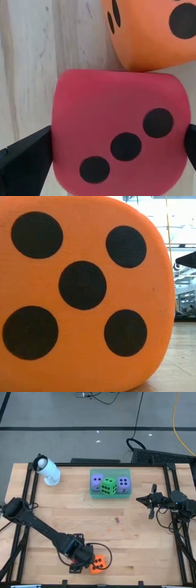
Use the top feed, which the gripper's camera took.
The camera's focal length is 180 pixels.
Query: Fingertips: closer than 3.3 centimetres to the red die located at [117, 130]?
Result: yep
